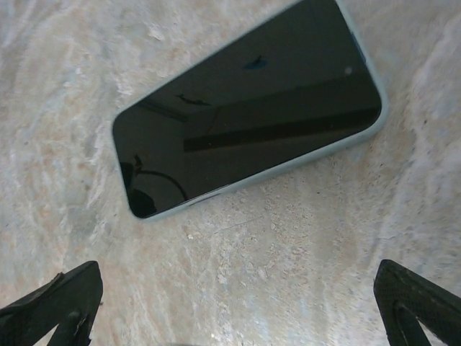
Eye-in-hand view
Is the pale blue-green phone case at (374, 125) less than 60 millimeters from where the fingers end? Yes or no?
no

